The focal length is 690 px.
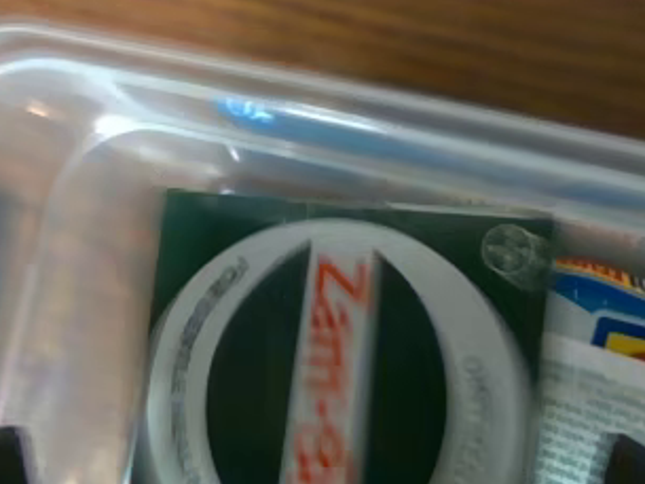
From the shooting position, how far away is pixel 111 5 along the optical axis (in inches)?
7.79

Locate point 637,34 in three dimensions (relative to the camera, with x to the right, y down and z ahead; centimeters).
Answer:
(8.0, -5.3, 17.5)

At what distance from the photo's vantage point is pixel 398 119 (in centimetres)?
18.4

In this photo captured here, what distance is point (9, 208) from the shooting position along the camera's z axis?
201 millimetres

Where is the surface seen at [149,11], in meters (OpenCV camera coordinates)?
(-0.050, -0.066, 0.196)

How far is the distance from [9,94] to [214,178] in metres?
0.069

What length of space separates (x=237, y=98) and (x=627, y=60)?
103 mm

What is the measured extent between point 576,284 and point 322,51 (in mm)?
92

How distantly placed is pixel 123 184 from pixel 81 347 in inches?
1.91

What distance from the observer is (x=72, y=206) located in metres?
0.198

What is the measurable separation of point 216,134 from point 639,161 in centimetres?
11.2

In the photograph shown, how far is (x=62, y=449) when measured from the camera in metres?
0.197

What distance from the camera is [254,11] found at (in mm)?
191

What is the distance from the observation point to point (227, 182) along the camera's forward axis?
0.190 m

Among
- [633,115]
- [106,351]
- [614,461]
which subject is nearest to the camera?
[614,461]

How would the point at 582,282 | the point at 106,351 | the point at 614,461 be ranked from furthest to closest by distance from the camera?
the point at 106,351 > the point at 582,282 > the point at 614,461

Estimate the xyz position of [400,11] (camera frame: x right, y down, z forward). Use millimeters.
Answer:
(21, -62, 185)

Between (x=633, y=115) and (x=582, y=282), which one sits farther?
(x=633, y=115)

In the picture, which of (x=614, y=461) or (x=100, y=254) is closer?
(x=614, y=461)

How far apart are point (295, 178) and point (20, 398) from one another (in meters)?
0.103

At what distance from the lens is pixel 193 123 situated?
0.193m

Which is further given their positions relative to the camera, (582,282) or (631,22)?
(631,22)

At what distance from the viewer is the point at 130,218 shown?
0.640ft
